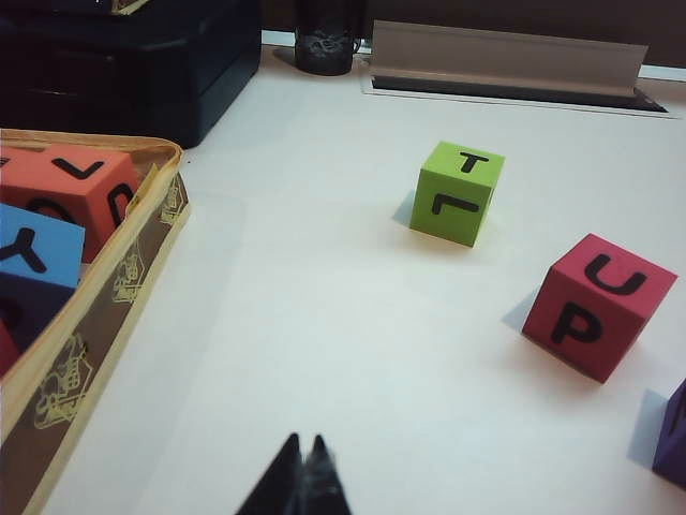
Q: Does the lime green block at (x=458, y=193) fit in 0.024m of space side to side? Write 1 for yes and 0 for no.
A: 0
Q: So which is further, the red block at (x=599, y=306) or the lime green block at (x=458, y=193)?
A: lime green block
